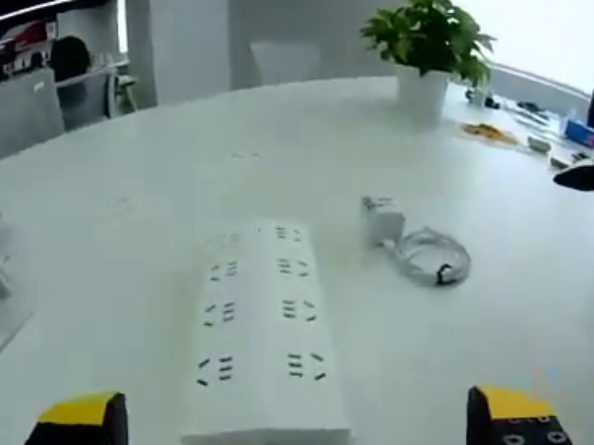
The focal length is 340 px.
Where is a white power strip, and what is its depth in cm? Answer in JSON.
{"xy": [264, 369], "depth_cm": 18.0}
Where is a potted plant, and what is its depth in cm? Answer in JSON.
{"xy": [437, 46], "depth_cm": 68.3}
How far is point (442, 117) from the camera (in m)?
0.819
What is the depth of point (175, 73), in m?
2.392
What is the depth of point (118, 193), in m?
0.439
